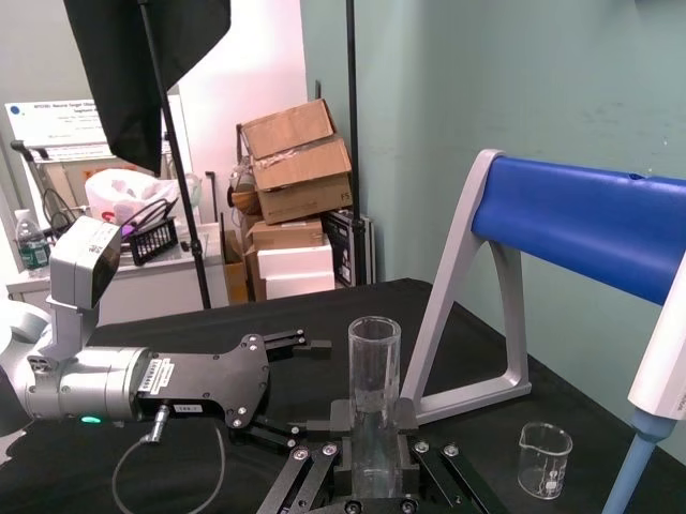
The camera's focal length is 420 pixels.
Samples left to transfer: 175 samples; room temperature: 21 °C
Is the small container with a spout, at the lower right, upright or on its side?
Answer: Upright
how far apart the test tube at 374,365 and the spot at 448,417
Use centimetres. Round it.
Answer: The distance is about 35 cm.
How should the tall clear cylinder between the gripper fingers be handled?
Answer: Gently, without squeezing too hard
Which is closer to where the photo was taken from, the spot at 30,247 or the test tube at 374,365?
Answer: The test tube at 374,365.
Tell me the distance between the camera and the spot at 16,354. Use centimetres. Round it.
Answer: The camera is 31 cm from the spot at 16,354.
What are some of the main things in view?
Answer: Robot arm, glass cylinder, beaker, blue and grey stand, cardboard boxes
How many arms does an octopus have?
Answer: Eight
The spot at 324,199 or the spot at 190,23, farther from camera?
Answer: That would be the spot at 324,199.
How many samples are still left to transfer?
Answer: 175 samples
